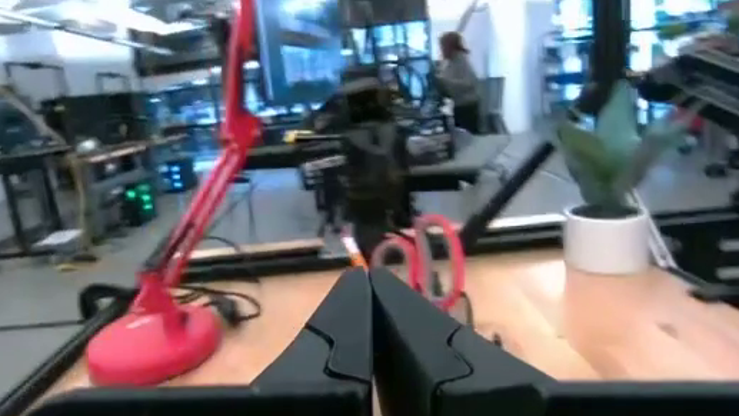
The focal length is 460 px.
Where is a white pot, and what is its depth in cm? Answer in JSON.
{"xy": [608, 242], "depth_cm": 57.9}
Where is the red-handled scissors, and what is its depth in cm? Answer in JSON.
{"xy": [413, 248], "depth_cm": 36.4}
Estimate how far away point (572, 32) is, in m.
4.362
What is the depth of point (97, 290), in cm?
66.5
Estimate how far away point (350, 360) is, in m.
0.064
